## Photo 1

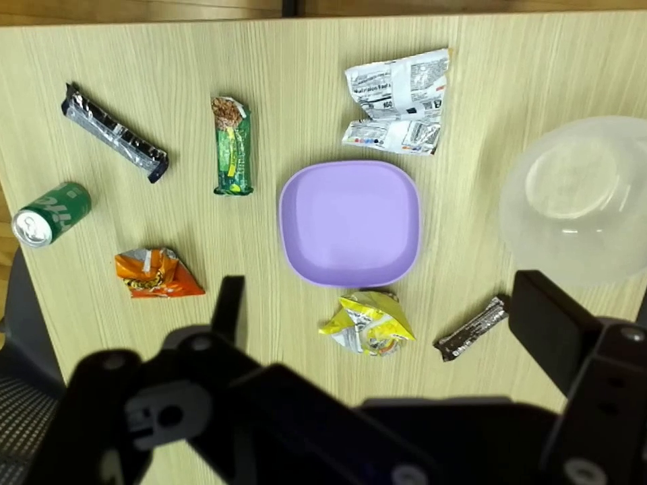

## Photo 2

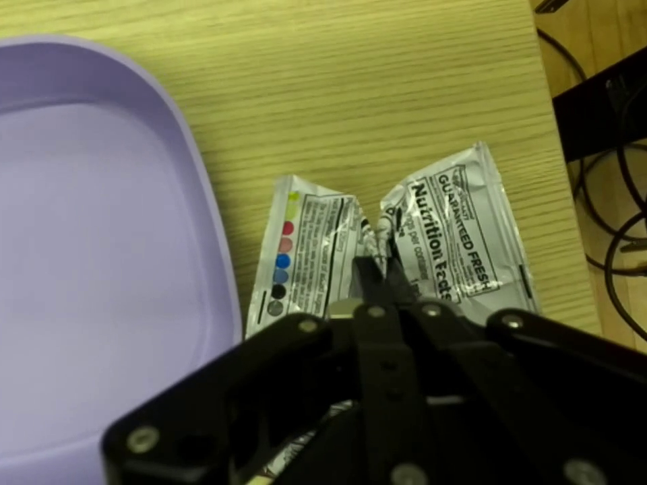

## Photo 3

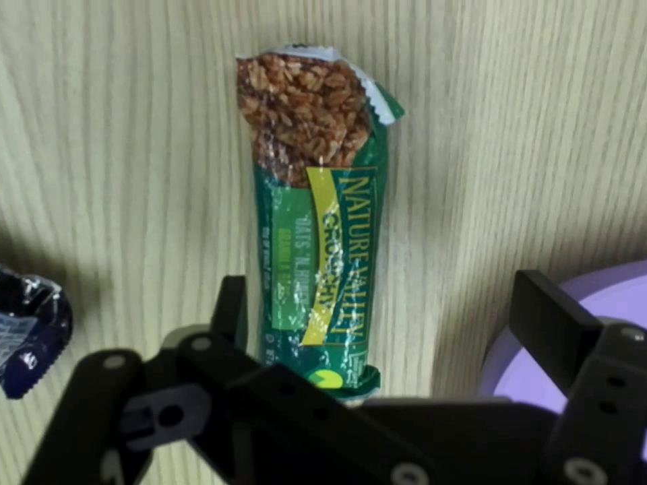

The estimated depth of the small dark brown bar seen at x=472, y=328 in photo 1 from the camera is 73 cm.
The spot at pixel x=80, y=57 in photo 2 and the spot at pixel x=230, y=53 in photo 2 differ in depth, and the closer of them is the spot at pixel x=80, y=57 in photo 2.
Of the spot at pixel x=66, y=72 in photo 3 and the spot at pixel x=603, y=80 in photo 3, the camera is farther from the spot at pixel x=603, y=80 in photo 3.
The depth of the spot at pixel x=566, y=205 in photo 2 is 24 cm.
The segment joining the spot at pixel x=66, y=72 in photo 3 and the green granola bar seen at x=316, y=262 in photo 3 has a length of 10 cm.
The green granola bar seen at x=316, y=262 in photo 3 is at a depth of 17 cm.
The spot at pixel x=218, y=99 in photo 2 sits 22 cm from the camera.
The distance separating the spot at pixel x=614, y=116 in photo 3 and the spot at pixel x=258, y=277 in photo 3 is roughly 14 cm.
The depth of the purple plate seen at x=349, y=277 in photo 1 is 71 cm.
